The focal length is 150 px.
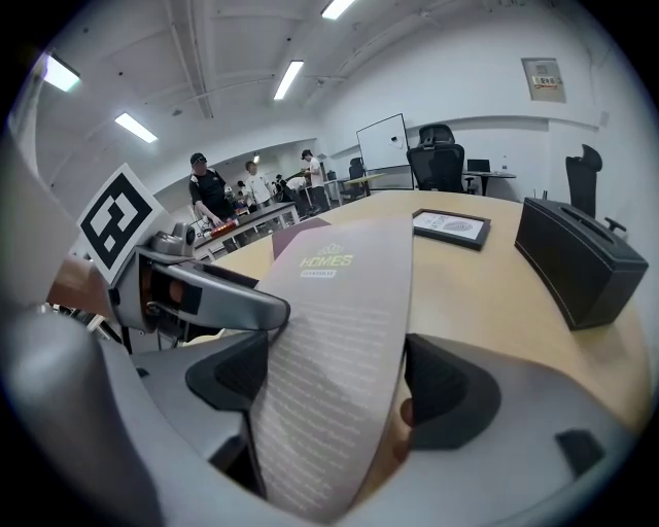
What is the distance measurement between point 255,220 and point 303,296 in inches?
57.46

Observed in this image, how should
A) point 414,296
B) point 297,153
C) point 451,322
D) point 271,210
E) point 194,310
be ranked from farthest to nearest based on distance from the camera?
point 297,153, point 271,210, point 414,296, point 451,322, point 194,310

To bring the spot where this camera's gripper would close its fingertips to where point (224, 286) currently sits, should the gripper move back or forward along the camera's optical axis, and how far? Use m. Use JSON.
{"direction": "back", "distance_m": 0.018}

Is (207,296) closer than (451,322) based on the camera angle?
Yes

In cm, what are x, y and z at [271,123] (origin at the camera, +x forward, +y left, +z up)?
(315.9, 170.9, 366.6)

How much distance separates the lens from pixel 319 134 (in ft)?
12.81

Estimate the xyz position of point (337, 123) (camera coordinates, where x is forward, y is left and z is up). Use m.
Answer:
(3.197, -0.042, 3.507)

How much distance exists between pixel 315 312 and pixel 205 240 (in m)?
1.66

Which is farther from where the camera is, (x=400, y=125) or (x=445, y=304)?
(x=400, y=125)

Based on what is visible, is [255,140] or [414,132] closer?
[414,132]

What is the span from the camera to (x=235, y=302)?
90mm

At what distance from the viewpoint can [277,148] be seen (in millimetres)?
4128

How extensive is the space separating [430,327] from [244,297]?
0.599 feet

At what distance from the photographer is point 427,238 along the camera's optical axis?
0.31 metres

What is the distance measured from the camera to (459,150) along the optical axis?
2.706ft

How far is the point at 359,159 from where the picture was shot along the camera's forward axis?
315.7 cm

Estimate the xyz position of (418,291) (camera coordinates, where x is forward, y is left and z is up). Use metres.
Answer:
(0.197, -0.114, -0.043)

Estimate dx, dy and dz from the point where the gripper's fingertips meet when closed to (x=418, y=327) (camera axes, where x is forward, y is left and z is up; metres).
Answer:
(0.048, -0.100, -0.022)

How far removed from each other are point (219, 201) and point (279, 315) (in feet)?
7.01

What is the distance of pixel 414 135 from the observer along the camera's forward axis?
2.05 m

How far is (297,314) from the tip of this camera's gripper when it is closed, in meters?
0.03

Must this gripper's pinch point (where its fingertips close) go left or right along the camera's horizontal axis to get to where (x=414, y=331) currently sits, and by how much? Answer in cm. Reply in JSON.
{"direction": "right", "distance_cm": 9.4}

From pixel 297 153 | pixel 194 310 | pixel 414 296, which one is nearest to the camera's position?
pixel 194 310

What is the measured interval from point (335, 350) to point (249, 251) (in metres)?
0.53

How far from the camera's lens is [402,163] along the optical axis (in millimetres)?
2375

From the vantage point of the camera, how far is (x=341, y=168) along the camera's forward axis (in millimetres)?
4183

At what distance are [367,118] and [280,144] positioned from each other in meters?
2.40
